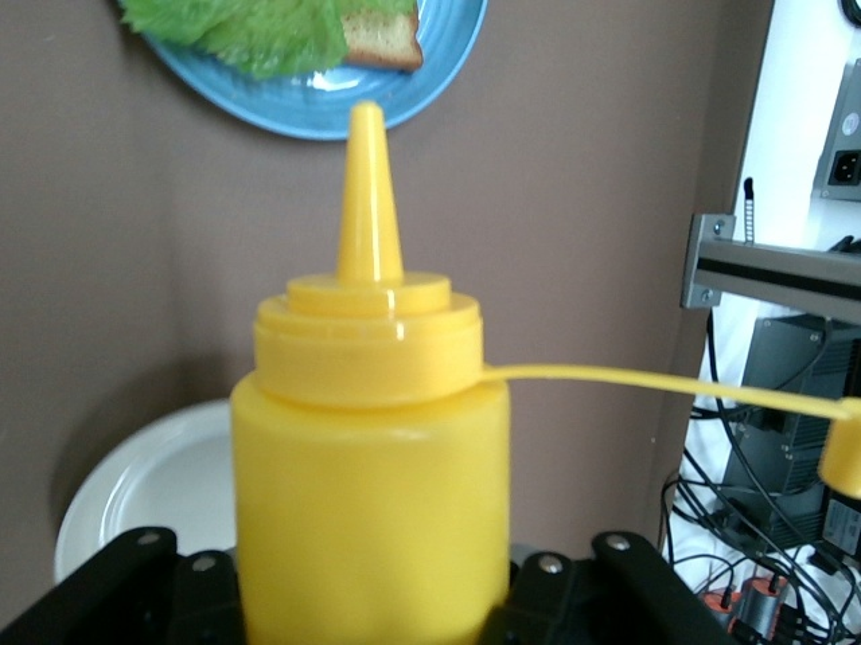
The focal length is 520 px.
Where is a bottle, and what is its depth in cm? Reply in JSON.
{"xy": [371, 426], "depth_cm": 8.1}
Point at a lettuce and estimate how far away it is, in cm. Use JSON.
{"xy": [271, 39], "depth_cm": 26.2}
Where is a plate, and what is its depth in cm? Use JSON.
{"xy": [306, 106], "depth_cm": 29.1}
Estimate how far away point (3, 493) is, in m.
0.291
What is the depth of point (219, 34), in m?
0.251
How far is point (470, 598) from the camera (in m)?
0.088
